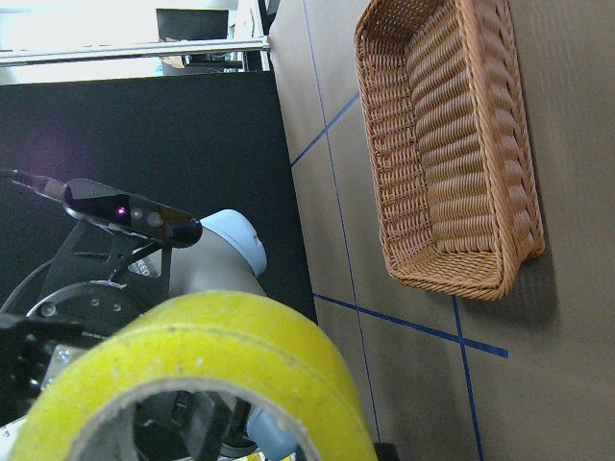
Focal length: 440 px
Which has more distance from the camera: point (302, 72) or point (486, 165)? Point (302, 72), I'd say.
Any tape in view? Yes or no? yes
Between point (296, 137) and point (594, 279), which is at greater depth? Farther: point (296, 137)
